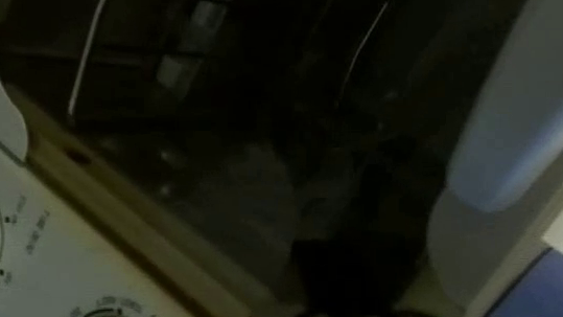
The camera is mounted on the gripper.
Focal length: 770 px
<question>What's the range from the camera to the surface at (12, 106)? Tell me briefly.</question>
<answer>228mm, roughly.</answer>
<question>nearer the camera? the surface at (115, 267) or the surface at (437, 133)
Tell me briefly.</question>
<answer>Looks like the surface at (115, 267).</answer>
<question>Guess how far the surface at (227, 269) is from the lens. Answer in a sentence.</question>
<answer>The camera is 207mm from the surface at (227, 269).</answer>
